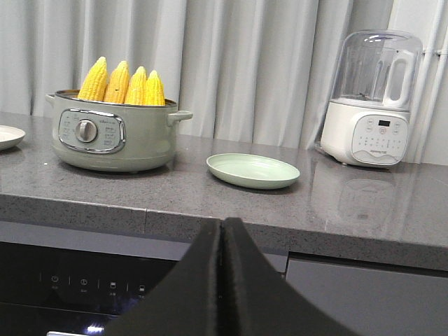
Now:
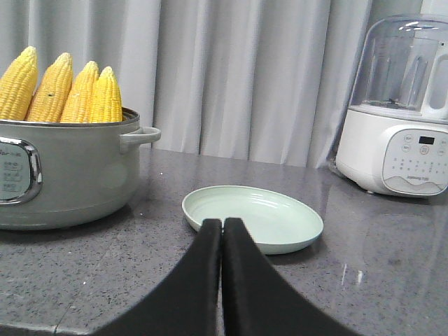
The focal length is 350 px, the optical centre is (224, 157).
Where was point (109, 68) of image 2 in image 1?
[155, 71]
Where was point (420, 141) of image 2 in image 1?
[379, 124]
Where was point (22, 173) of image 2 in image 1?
[115, 134]
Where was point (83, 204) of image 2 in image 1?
[147, 155]
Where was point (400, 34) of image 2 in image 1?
[365, 44]
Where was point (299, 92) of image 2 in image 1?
[292, 89]
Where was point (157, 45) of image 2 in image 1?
[181, 53]
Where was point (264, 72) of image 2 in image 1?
[264, 73]
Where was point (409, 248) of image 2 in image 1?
[359, 192]
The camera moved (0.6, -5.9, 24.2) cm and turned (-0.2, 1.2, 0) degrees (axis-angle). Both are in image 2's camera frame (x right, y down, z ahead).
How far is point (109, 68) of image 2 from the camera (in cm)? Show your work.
In image 1: (155, 71)
Lens distortion: small
Corrected for the turn = (155, 71) rotated by (0.2, -1.2, 0) degrees = (147, 69)
Shift in x = 147 - 109 = 38 px
Pixels from centre = 147 - 224 = -77 px
Depth = (focal length × move right - pixels from centre × move ahead) / shift = (350 × 0.6 - (-77) × 24.2) / 38 = (210 - (-1863.4)) / 38 = 2073.4 / 38 = 54.6 cm
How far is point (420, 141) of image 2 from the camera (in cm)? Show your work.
In image 1: (379, 124)
Lens distortion: small
Corrected for the turn = (379, 124) rotated by (0.2, -1.2, 0) degrees = (370, 123)
Shift in x = 370 - 420 = -50 px
Pixels from centre = 370 - 224 = 146 px
Depth = (focal length × move right - pixels from centre × move ahead) / shift = (350 × 0.6 - 146 × 24.2) / (-50) = (210 - 3533.2) / (-50) = -3323.2 / (-50) = 66.5 cm
